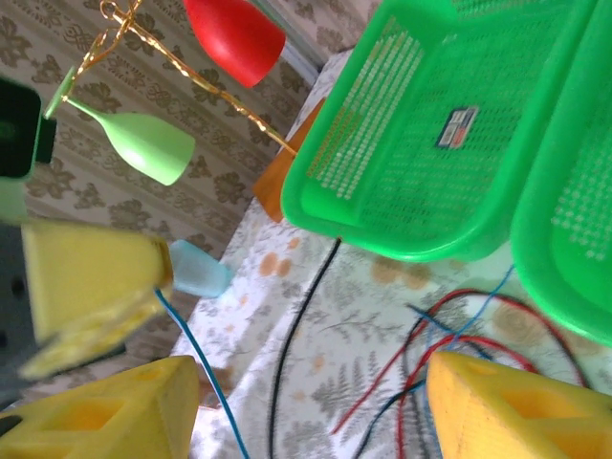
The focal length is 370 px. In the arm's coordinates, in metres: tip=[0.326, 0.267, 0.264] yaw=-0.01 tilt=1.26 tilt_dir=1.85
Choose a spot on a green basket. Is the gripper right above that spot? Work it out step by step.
Green basket: at (377, 181)
Going straight down, the gripper lands: below the picture
Error right in the picture ≈ -0.087 m
Error up in the picture ≈ 0.325 m
Picture right, in the arm's axes = (cos(yaw), sin(yaw)) = (cos(-0.01), sin(-0.01)) = (1.000, -0.010)
Picture up, in the arm's axes = (-sin(yaw), cos(yaw)) = (0.010, 1.000)
Move = error right × picture right + error up × picture up = -0.087 × (1.000, -0.010) + 0.325 × (0.010, 1.000) = (-0.084, 0.326) m
New position = tip + move = (0.326, 0.267) + (-0.084, 0.326) = (0.242, 0.593) m
Length of the move = √((-0.084)² + 0.326²) = 0.337 m
Lined up (within 0.02 m)? 0.337 ≥ 0.02, so no
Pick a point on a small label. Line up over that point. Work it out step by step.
Small label: at (460, 121)
Going straight down, the gripper lands: below the picture
Error right in the picture ≈ 0.031 m
Error up in the picture ≈ 0.333 m
Picture right, in the arm's axes = (cos(yaw), sin(yaw)) = (cos(-0.01), sin(-0.01)) = (1.000, -0.010)
Picture up, in the arm's axes = (-sin(yaw), cos(yaw)) = (0.010, 1.000)
Move = error right × picture right + error up × picture up = 0.031 × (1.000, -0.010) + 0.333 × (0.010, 1.000) = (0.034, 0.333) m
New position = tip + move = (0.326, 0.267) + (0.034, 0.333) = (0.360, 0.600) m
Length of the move = √(0.034² + 0.333²) = 0.335 m
Lined up before moving (within 0.02 m)? 0.335 ≥ 0.02, so no
